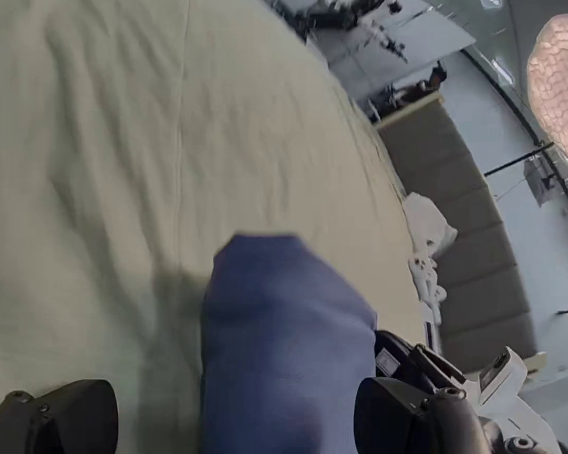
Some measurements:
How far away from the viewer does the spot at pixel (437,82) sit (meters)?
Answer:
3.821 m
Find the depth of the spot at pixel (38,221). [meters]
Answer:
0.085 m
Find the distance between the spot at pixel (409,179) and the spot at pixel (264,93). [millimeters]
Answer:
1014 mm
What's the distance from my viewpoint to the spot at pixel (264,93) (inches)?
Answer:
12.8 in
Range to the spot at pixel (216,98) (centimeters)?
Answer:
23.0 cm
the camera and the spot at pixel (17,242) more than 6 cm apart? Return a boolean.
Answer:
true
